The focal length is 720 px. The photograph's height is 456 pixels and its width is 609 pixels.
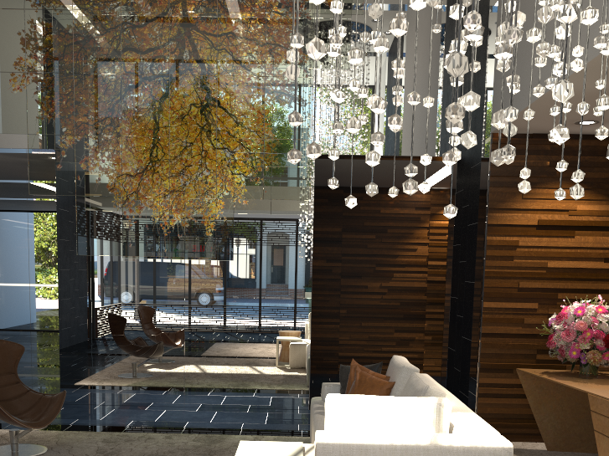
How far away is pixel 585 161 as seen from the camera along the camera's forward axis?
6.68m

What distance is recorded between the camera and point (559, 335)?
579cm

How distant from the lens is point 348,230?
1093 centimetres

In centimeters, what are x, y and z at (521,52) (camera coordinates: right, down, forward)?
(166, -132, 593)

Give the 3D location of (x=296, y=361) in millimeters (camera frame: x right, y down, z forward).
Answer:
(-82, 1470, 7926)

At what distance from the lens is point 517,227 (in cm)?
665

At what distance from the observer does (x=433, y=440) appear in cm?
366

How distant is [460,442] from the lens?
12.0ft

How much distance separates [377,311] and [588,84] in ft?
20.6

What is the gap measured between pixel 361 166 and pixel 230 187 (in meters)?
2.26

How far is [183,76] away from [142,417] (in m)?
3.39

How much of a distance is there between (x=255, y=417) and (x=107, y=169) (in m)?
2.89

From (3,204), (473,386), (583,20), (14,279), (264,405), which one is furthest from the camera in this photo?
(14,279)

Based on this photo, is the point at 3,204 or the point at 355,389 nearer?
the point at 355,389

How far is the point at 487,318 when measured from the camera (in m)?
6.59

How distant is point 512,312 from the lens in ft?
21.6

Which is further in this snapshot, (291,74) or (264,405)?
(264,405)

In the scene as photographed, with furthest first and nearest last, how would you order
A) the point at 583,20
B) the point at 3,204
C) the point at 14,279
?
the point at 14,279
the point at 3,204
the point at 583,20

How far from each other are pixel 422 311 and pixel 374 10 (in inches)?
363

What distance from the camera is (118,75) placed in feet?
23.5

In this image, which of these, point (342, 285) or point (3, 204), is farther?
point (3, 204)

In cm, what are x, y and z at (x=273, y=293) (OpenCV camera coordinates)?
(-34, 72, 797)

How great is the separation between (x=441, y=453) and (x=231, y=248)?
4720 millimetres
